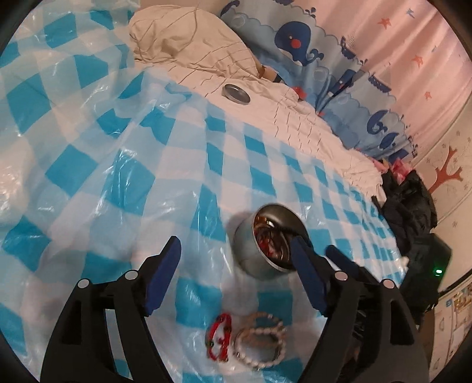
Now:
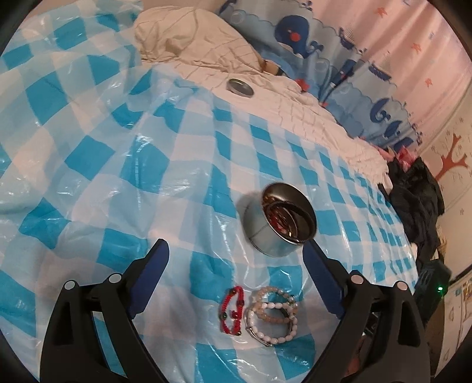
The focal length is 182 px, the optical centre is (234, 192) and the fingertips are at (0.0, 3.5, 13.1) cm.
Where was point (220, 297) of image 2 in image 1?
[207, 324]
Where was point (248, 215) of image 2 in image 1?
[238, 238]
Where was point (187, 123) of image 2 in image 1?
[176, 134]
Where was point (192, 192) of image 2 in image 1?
[178, 214]
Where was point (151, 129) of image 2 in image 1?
[136, 141]
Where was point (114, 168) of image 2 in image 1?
[96, 186]
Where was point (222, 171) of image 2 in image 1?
[212, 190]
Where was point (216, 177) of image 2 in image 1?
[205, 197]
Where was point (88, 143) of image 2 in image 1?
[71, 153]
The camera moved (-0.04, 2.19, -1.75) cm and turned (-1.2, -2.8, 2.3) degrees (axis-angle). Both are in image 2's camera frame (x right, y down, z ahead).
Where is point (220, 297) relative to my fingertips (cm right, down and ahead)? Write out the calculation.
Same point in image 1: (207, 324)
Lens distortion: too large to triangulate
Depth ≈ 17.2 cm
Right of the camera ≈ -1.5 cm
Down from the camera ≈ 11.4 cm
Offset = (right, down, depth) - fingertips = (-1.5, 11.4, 17.2) - (0.0, 3.5, 13.1) = (-1.5, 7.9, 4.1) cm
If I closed now, would that point be between the fingertips? no
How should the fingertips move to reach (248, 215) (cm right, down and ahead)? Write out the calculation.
Same point in image 1: (238, 238)
Lens distortion: small
With the camera's turn undone = (238, 238) rotated by (1.2, 2.8, -2.3) degrees = (249, 234)
Parallax in y = 234 - 215 = 19 px
Pixels from centre = 234 - 192 = 42 px
Depth = (focal length × move down - pixels from centre × move ahead) / parallax = (182 × 2.19 - 42 × (-1.75)) / 19 = (398.58 - (-73.5)) / 19 = 472.08 / 19 = 24.8 cm
Right of the camera ≈ 2.0 cm
Down from the camera ≈ 3.3 cm
Offset = (right, down, depth) - fingertips = (2.0, 3.3, 24.8) - (0.0, 3.5, 13.1) = (2.0, -0.2, 11.7) cm
If I closed now, would that point be between the fingertips? no
